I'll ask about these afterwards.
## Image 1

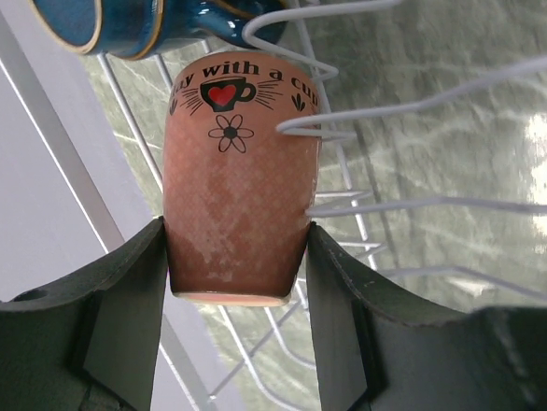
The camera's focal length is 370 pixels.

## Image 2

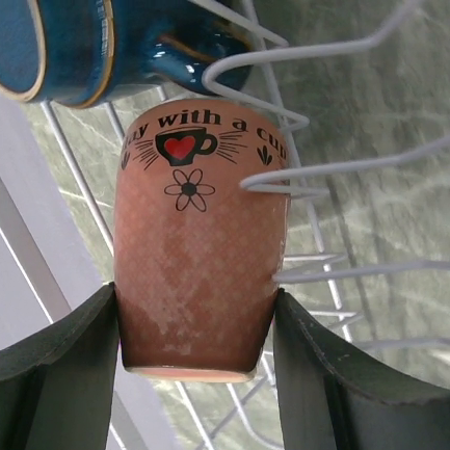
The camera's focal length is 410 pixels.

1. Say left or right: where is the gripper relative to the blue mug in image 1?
Right
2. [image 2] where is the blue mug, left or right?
Left
